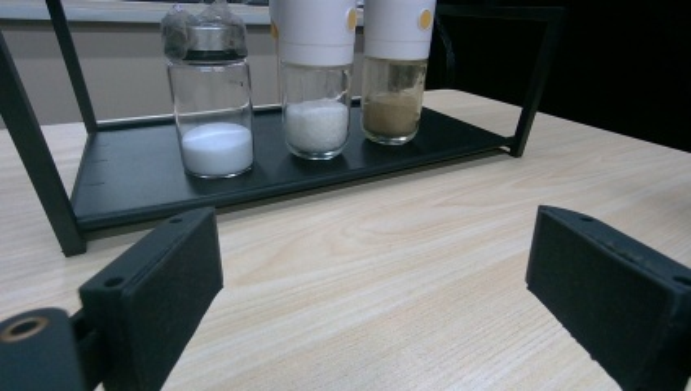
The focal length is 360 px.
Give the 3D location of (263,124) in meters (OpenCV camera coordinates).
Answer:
(-0.091, -0.079, 0.394)

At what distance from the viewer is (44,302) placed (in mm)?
170

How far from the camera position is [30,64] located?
121.9cm

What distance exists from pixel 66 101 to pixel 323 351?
1.61 metres

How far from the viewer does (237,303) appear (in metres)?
0.17

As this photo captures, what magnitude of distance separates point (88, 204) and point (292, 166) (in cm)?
14.6

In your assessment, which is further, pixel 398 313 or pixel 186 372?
pixel 398 313

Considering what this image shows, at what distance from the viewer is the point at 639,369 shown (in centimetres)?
6.4

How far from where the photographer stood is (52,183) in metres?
0.18

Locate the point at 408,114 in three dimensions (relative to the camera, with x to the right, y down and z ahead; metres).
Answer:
(0.059, -0.076, 0.332)

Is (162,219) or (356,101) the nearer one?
(162,219)

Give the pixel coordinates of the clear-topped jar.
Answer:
(212, 98)

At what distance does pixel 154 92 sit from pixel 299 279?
5.034 feet

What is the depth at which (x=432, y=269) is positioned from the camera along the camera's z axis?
205 mm

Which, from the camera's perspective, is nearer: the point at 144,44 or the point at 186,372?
the point at 186,372

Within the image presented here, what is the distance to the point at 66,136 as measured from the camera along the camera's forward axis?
370 millimetres

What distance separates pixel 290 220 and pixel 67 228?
4.98 inches

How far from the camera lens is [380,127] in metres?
0.34
